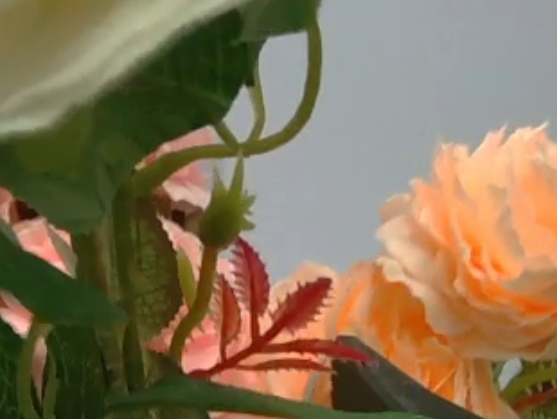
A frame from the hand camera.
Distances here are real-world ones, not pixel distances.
The distance of point [297, 173] from point [484, 60] is about 18.4 cm.
The distance of point [144, 398] from point [351, 58] is about 38.1 cm.
The distance of point [133, 98] from point [503, 2] is about 31.9 cm.
The z-distance from the camera to point [351, 58] is 46.4 cm.
Of the pair point [297, 173] and point [144, 398], the one farther out is point [297, 173].
The distance between the lens and point [484, 60] is 38.6 cm.
The range from the camera to point [356, 13] is 45.2 cm.
The distance between the camera and point [503, 2] comes out to 37.1 cm.
